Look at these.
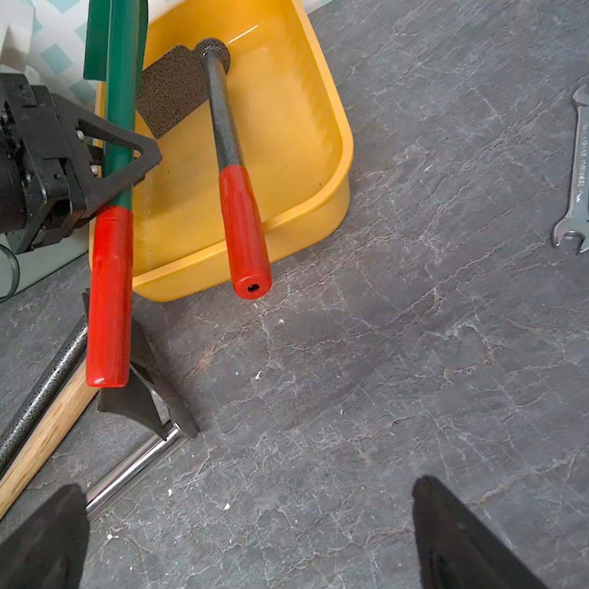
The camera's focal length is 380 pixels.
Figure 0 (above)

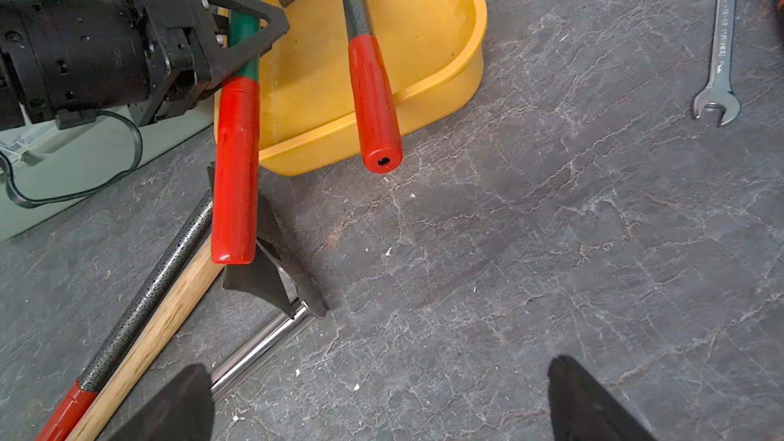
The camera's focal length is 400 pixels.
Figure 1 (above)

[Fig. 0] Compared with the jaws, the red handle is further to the left in the image.
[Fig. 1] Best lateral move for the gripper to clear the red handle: right.
